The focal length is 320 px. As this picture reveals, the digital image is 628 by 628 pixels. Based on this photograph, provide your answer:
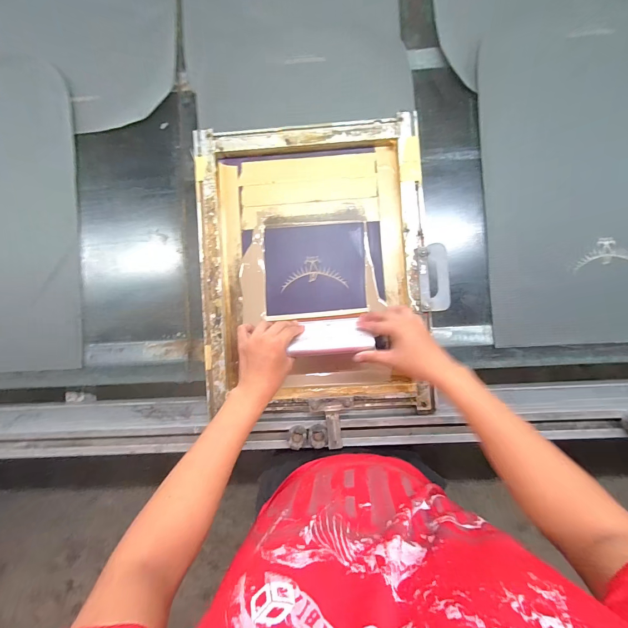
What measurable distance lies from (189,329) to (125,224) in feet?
0.81

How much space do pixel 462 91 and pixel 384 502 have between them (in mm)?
703

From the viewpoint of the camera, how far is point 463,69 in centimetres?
60.0

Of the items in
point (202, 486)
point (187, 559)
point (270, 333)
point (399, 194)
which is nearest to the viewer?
point (187, 559)

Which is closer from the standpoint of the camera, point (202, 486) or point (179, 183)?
point (202, 486)

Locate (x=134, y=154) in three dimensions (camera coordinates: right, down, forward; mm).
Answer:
(-362, -321, 650)

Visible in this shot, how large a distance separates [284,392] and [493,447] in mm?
342

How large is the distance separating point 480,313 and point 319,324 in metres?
0.31

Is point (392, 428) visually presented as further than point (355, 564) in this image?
Yes

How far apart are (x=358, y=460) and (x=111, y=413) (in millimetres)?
498

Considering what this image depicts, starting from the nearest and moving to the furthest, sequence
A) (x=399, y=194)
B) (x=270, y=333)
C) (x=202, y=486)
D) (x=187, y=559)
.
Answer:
(x=187, y=559), (x=202, y=486), (x=270, y=333), (x=399, y=194)

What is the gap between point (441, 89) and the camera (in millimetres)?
613

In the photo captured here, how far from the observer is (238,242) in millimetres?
632

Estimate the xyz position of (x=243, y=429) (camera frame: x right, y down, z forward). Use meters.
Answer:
(-0.098, 0.159, 0.445)

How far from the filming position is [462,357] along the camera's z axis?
611 millimetres

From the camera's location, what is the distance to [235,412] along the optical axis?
454mm

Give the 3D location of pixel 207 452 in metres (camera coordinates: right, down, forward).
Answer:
(-0.137, 0.178, 0.416)

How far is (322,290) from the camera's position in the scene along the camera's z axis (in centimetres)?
62.6

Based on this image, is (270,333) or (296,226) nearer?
(270,333)

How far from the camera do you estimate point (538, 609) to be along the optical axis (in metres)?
0.20

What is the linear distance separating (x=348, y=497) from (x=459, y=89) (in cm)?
71.2

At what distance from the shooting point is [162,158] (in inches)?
25.42

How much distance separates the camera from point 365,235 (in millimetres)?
620
